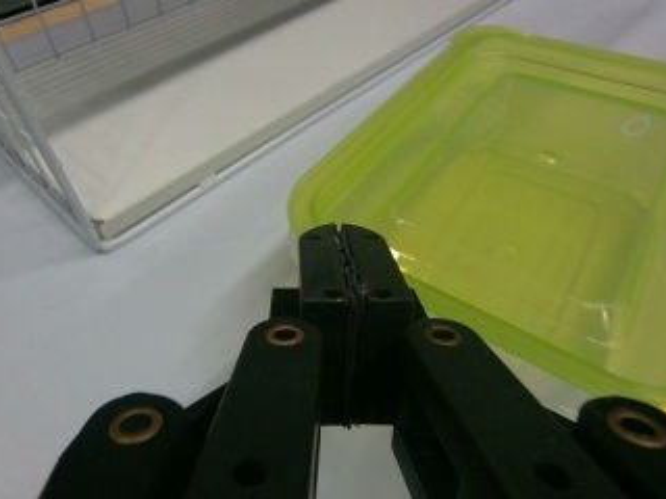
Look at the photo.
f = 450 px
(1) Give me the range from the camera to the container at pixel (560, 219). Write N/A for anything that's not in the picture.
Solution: approx. 0.195 m
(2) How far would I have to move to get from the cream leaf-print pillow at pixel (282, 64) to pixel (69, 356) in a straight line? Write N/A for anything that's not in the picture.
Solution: N/A
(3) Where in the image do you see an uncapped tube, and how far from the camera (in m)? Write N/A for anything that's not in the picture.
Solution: N/A
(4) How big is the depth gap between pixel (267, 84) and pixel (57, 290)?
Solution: approx. 0.075 m
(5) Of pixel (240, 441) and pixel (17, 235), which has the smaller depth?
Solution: pixel (240, 441)
